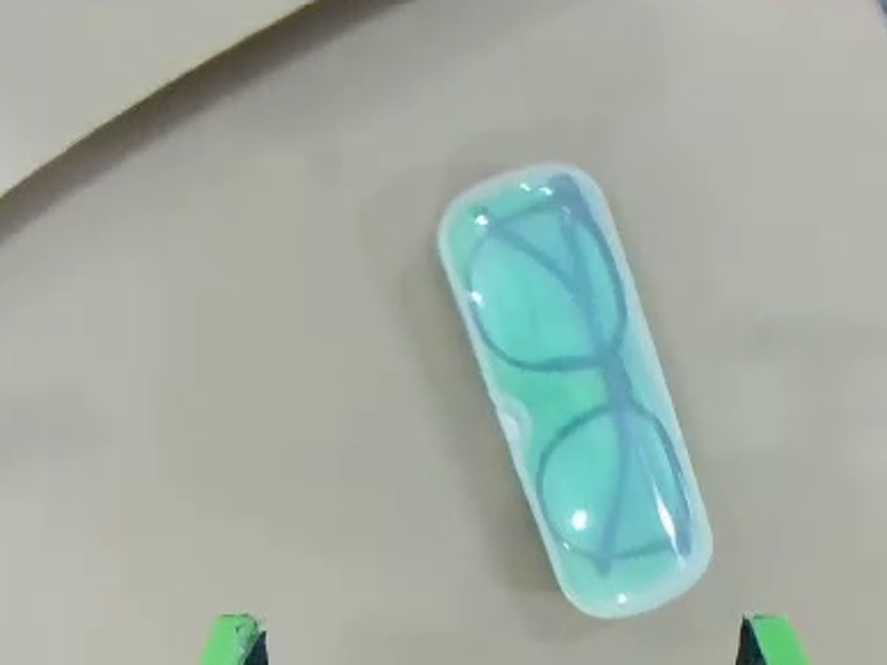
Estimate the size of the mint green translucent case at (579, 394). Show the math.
Actual span ≈ 16.1 cm
Endpoints: (504, 174), (652, 606)
Span in the image = √((652 − 504)² + (606 − 174)²) = 457 px
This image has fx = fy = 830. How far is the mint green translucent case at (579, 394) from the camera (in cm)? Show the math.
Depth = focal length × actual span / span in the image = 830 × 16.1 / 457 = 29.2 cm
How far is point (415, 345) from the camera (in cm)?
29.0
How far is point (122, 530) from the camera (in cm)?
27.1
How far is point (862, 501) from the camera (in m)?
0.348
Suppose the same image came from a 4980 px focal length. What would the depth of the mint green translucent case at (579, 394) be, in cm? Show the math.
Depth = focal length × actual span / span in the image = 4980 × 16.1 / 457 = 175.4 cm
